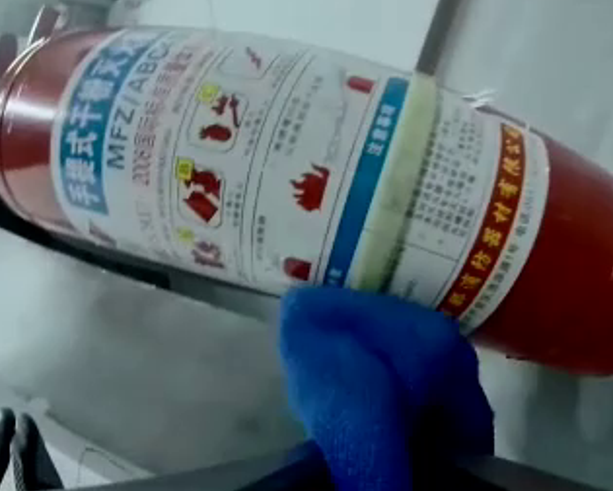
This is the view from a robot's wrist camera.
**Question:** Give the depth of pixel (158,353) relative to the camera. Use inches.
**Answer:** The range from the camera to pixel (158,353) is 21.4 inches.

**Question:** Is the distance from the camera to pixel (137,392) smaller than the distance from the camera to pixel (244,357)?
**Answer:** yes

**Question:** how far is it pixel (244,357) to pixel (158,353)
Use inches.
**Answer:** Pixel (244,357) and pixel (158,353) sit about 6.6 inches from each other.

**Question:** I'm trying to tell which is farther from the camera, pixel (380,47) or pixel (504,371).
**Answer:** Of pixel (380,47) and pixel (504,371), the one farther from the camera is pixel (380,47).

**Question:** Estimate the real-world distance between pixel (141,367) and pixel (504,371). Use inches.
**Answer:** Measured point to point, pixel (141,367) and pixel (504,371) are 23.2 inches apart.

